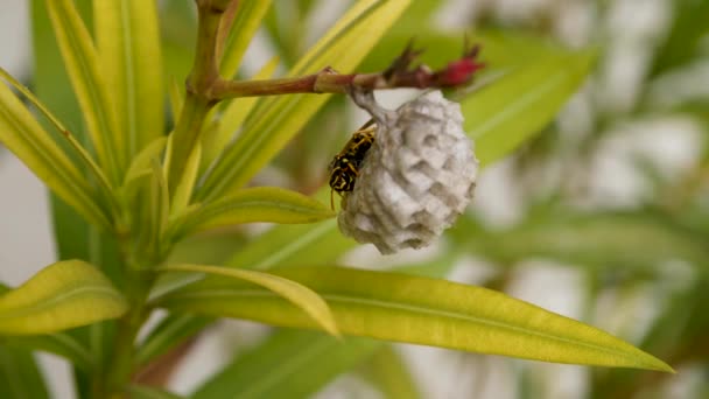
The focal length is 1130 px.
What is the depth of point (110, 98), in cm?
25.4
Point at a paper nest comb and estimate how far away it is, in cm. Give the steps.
Position in the image: (411, 174)
Endpoints: (379, 251), (442, 96)
Size in pixels = sqrt((442 - 379)^2 + (251 - 96)^2) = 167 px
Actual size: about 3.1 cm
Distance = focal length * actual size / size in pixels = 1130 * 3.1 / 167 = 21.0 cm
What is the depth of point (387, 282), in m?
0.24
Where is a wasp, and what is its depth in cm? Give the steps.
Position in the image: (350, 160)
Endpoints: (330, 207), (371, 120)
Size in pixels = sqrt((371 - 330)^2 + (207 - 120)^2) = 96 px
Actual size: about 2.0 cm
Distance = focal length * actual size / size in pixels = 1130 * 2.0 / 96 = 23.5 cm
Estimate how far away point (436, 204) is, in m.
0.21
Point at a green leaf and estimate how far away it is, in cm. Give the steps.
Position in the image: (419, 314)
Endpoints: (170, 293), (671, 370)
Size in pixels = sqrt((671 - 170)^2 + (370 - 293)^2) = 507 px
Actual size: about 10.4 cm
Distance = focal length * actual size / size in pixels = 1130 * 10.4 / 507 = 23.2 cm
